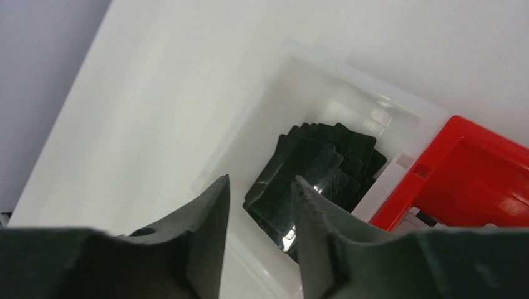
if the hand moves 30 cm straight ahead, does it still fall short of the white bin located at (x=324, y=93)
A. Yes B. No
B. No

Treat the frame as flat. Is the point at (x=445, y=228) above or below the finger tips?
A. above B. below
B. below

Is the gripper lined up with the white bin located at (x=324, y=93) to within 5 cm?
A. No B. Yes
A. No

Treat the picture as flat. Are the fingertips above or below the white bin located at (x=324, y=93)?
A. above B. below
B. below

